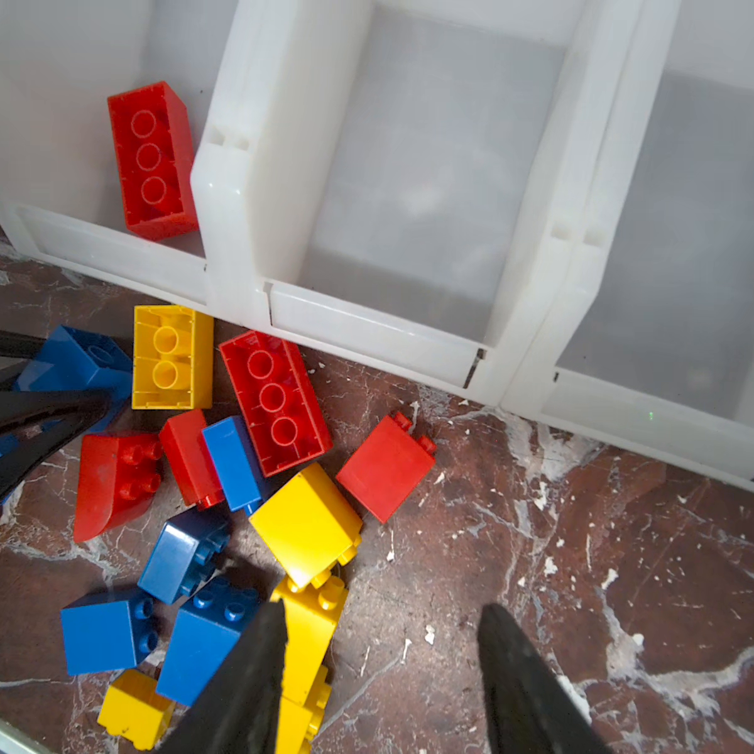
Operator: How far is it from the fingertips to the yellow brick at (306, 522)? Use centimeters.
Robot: Approx. 10.1cm
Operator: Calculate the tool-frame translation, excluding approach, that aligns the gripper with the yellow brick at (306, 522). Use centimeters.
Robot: 3.0cm left, 5.2cm down
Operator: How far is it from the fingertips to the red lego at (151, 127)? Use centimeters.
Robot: Approx. 23.6cm
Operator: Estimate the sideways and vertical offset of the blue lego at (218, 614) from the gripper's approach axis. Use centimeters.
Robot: 7.2cm left, 9.3cm down
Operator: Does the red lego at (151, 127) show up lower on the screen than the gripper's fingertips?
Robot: No
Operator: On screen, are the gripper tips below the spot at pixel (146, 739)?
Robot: No
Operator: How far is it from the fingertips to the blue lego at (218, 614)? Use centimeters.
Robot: Approx. 13.7cm
